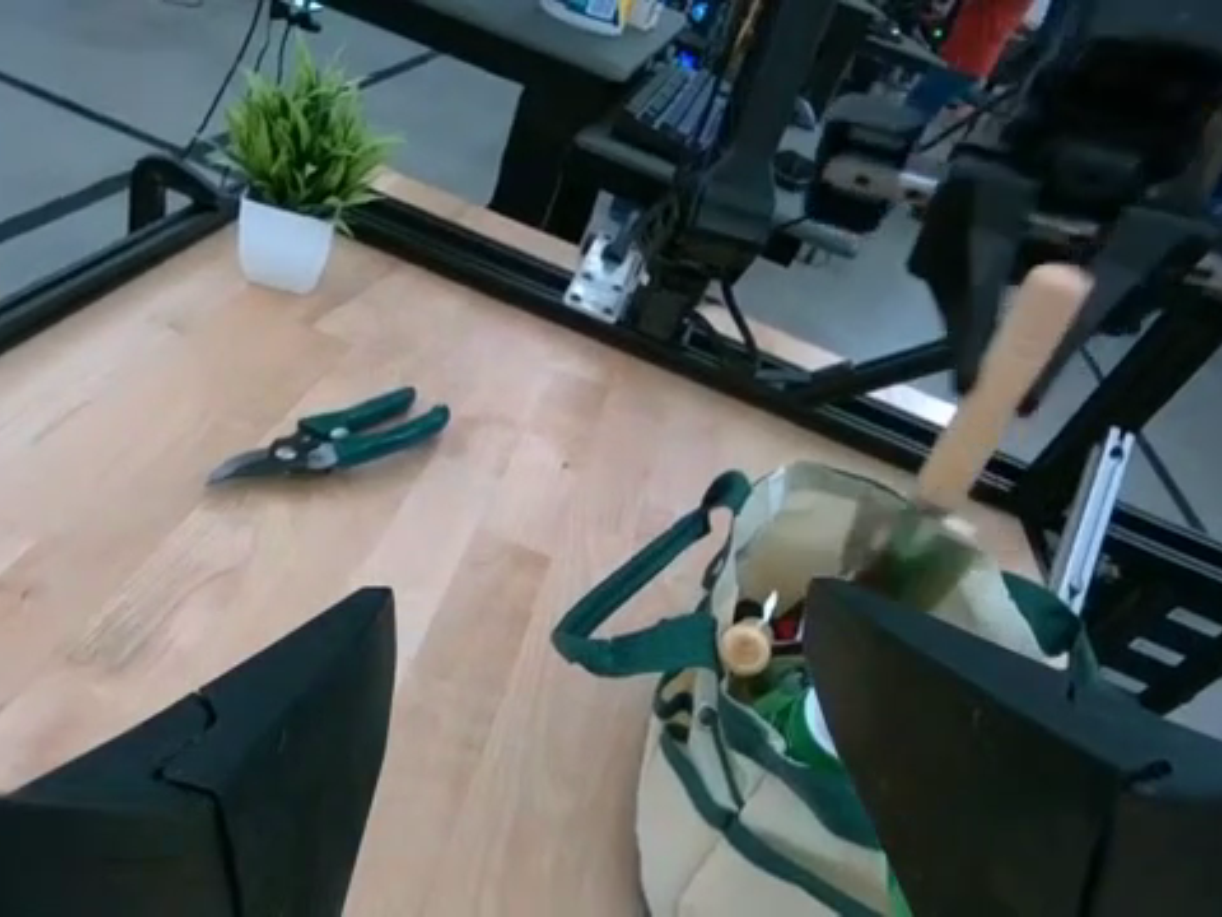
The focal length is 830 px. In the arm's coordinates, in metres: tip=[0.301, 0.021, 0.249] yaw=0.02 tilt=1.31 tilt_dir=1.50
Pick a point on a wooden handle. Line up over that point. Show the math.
Wooden handle: at (1055, 289)
Where the gripper would land: below the image
Offset right in the image ≈ 0.153 m
Offset up in the image ≈ 0.157 m
Image right, in the arm's axes = (cos(yaw), sin(yaw)) = (cos(0.02), sin(0.02)) = (1.000, 0.020)
Image up, in the arm's axes = (-sin(yaw), cos(yaw)) = (-0.020, 1.000)
Move = offset right × image right + offset up × image up = 0.153 × (1.000, 0.020) + 0.157 × (-0.020, 1.000) = (0.150, 0.160) m
Goal = tip + move = (0.301, 0.021) + (0.150, 0.160) = (0.451, 0.181) m
Length of the move = √(0.150² + 0.160²) = 0.219 m
Lined up to begin with (within 0.02 m)? 0.219 ≥ 0.02, so no
